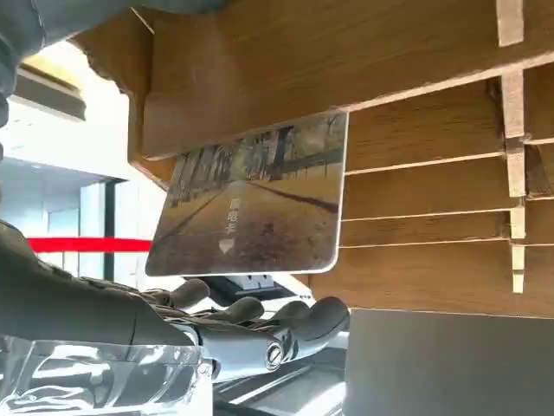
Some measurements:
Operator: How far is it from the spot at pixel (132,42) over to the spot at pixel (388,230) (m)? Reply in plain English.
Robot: I get 0.124 meters.
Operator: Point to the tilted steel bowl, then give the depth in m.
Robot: The camera can't see the tilted steel bowl from here.
